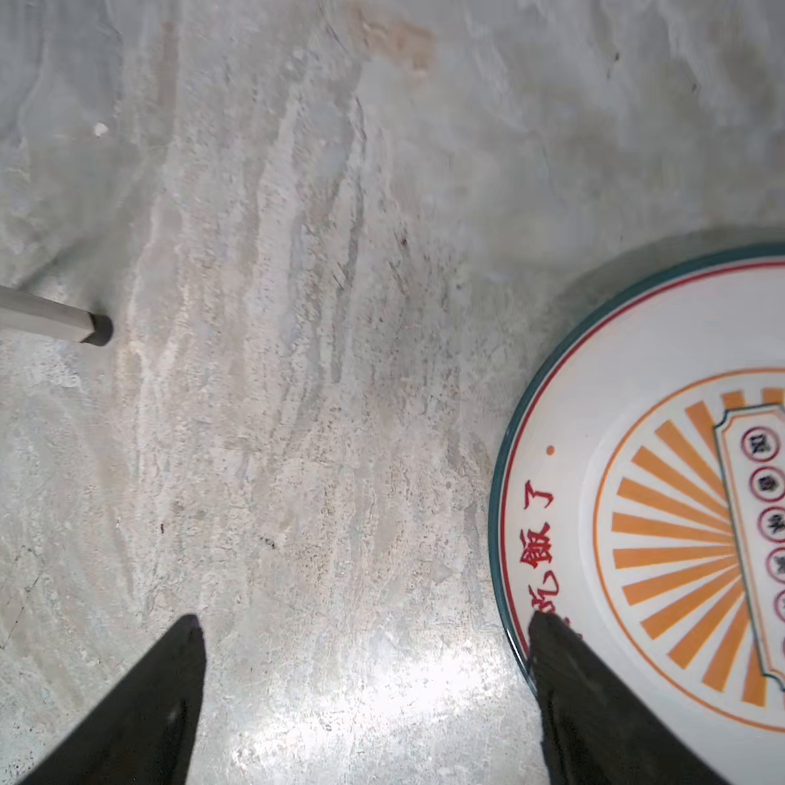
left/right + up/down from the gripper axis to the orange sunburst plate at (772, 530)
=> It's 15.6 cm right and 3.4 cm down in the gripper's frame.
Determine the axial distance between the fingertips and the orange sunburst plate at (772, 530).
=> Approximately 6.3 cm.
